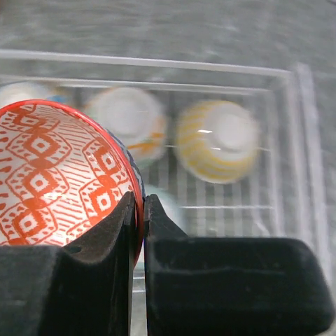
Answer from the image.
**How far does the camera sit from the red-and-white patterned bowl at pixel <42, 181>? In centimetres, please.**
18.0 cm

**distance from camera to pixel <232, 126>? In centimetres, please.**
34.6 cm

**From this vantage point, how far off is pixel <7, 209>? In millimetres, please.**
172 mm

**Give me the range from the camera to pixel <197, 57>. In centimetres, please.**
47.0 cm

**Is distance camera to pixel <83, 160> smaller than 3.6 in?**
No

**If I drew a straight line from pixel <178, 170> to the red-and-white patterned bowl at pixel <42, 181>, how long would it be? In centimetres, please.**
26.5 cm

